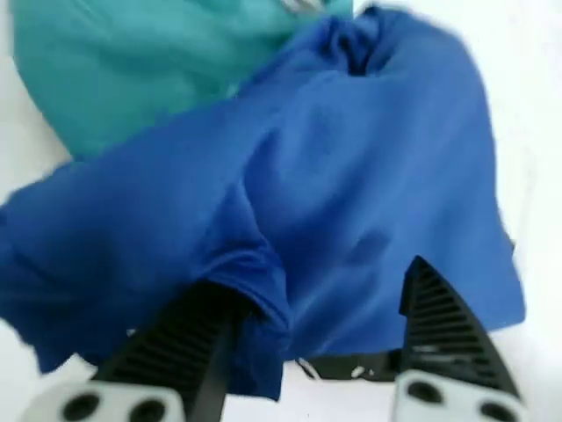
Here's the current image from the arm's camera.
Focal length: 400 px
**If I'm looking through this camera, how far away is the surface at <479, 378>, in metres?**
0.078

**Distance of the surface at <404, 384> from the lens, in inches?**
3.0

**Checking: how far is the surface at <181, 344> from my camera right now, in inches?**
3.6

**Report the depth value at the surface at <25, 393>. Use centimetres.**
27.7

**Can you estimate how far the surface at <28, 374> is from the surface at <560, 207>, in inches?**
13.2

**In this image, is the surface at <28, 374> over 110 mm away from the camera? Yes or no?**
yes

